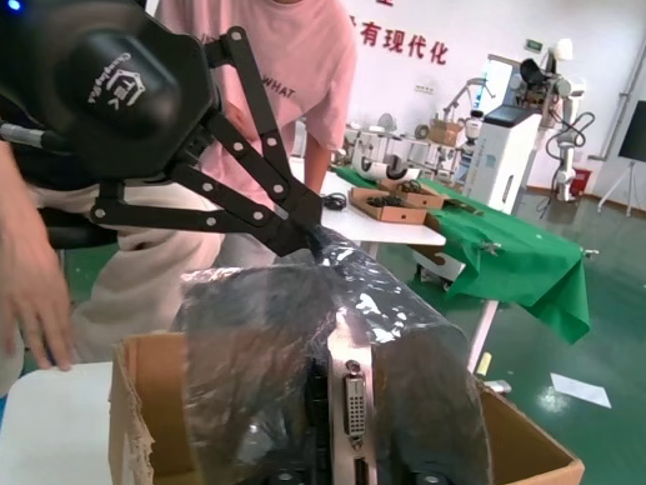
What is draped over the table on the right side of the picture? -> It is a green cloth.
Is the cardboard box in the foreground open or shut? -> The cardboard box is open.
What depth would a depth sensor at the camera report for pixel (457, 414), in m? -> Pixel (457, 414) sits about 0.15 m away.
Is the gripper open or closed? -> The gripper's tips are closed together.
